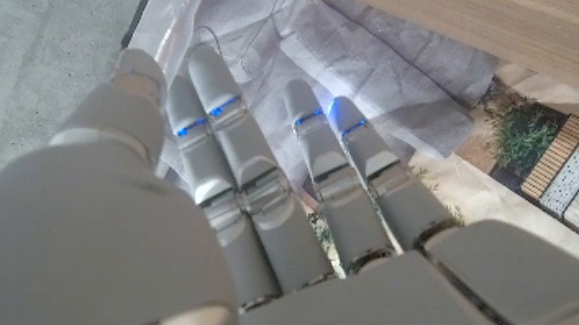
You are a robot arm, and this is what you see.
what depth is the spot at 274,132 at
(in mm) 712 mm
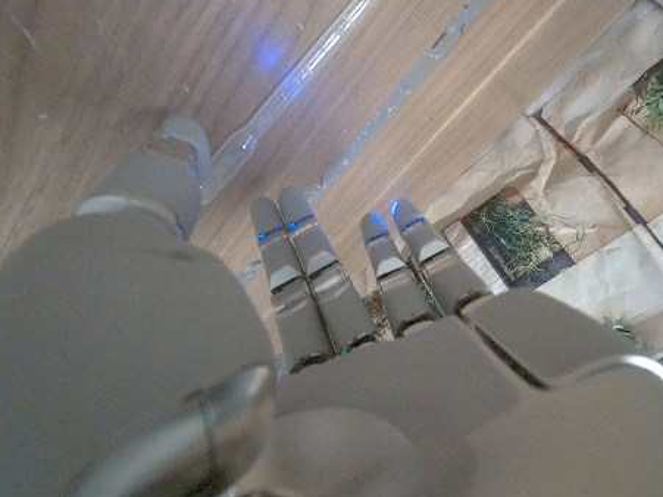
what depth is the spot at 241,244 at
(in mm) 235 mm
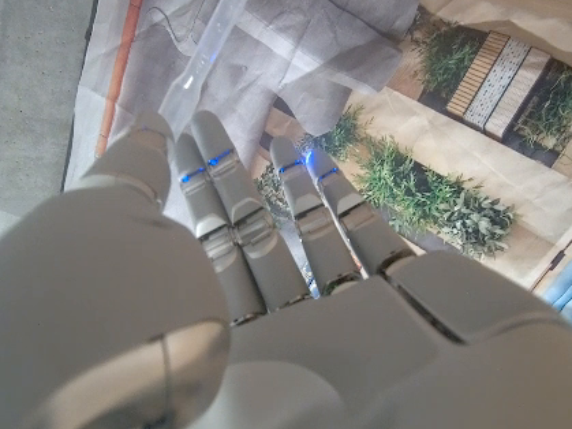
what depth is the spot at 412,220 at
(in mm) 514 mm
